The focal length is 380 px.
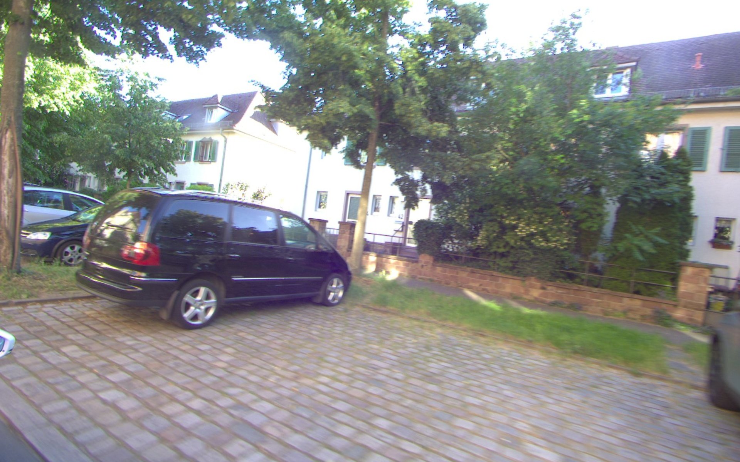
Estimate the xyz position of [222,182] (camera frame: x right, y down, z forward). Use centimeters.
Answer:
(-947, -363, 2422)

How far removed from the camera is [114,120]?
14873mm

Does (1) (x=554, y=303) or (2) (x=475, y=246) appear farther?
(2) (x=475, y=246)

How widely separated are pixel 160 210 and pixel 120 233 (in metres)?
0.57

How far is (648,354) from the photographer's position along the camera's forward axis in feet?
17.9

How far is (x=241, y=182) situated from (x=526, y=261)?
16.4 metres

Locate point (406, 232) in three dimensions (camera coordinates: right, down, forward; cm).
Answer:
(159, -41, 1740)

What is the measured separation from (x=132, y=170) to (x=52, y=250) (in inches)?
350

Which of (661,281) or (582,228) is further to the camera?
(582,228)

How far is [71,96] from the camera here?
807 inches

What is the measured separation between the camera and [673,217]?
9.46 m

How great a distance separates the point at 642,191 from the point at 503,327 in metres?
5.65

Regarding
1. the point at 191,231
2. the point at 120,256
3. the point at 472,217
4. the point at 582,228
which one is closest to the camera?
the point at 120,256

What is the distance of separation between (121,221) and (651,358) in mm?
7156

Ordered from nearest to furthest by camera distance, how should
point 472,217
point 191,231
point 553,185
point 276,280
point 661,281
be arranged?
point 191,231
point 276,280
point 553,185
point 661,281
point 472,217

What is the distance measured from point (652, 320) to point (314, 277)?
829cm

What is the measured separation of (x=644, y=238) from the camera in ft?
31.4

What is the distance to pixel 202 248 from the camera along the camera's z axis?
4814 millimetres

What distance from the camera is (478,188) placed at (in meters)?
12.3

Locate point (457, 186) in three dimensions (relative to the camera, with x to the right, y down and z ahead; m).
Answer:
(2.51, -1.54, 11.12)

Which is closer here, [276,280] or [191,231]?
[191,231]

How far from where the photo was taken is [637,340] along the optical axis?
627cm

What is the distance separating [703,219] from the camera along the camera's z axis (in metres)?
11.9
